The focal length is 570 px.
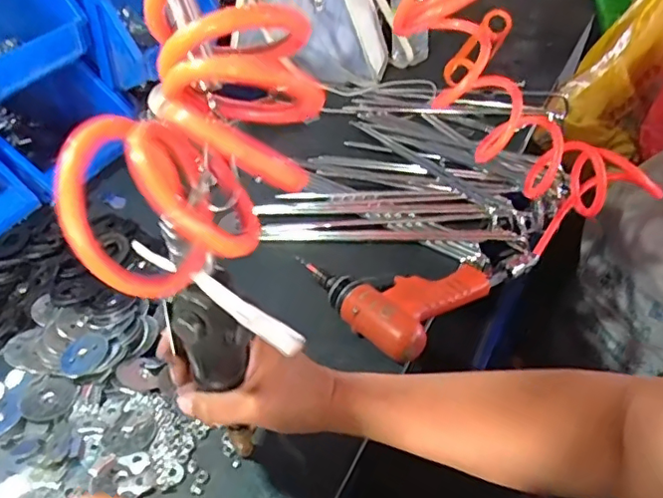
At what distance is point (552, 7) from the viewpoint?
113.9 cm

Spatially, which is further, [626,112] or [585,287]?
[626,112]

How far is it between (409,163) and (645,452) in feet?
1.579

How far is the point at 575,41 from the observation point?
1174 millimetres

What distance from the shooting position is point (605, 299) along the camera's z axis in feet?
2.694

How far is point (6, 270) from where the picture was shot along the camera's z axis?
0.671 m

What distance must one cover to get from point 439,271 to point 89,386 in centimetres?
37.5

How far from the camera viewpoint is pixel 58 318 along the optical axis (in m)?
0.573

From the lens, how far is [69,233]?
0.723 ft

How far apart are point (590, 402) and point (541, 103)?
2.048ft

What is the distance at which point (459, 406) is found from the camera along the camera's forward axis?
15.25 inches

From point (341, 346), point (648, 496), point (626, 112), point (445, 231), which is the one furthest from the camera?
point (626, 112)

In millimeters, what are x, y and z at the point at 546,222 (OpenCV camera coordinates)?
(260, -32, 688)

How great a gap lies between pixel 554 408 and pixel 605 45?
31.79 inches

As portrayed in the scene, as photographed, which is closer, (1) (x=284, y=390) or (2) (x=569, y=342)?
(1) (x=284, y=390)

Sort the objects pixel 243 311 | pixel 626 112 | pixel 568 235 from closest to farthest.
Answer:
pixel 243 311 → pixel 568 235 → pixel 626 112

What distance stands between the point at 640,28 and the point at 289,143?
658 millimetres

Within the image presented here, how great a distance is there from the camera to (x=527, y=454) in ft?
1.250

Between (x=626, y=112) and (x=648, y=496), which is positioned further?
(x=626, y=112)

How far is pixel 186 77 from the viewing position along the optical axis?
23.7 cm

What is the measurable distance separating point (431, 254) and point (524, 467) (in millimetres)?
294

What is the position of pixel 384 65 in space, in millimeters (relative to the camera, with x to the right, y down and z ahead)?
(97, -333, 1030)

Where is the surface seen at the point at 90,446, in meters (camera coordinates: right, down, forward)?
(-0.203, 0.167, 0.479)
